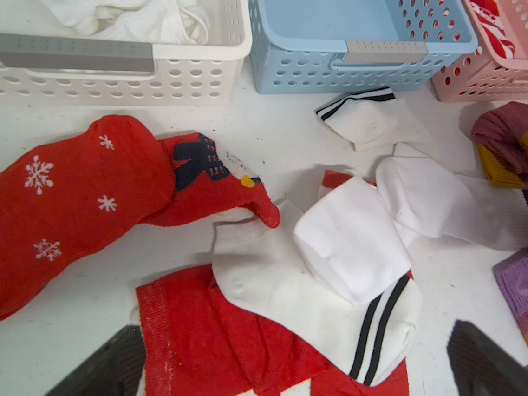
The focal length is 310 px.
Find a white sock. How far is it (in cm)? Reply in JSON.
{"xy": [268, 284], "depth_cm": 22.9}
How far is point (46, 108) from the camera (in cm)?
24.5
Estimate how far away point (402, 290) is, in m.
0.25
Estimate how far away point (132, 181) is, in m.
0.22
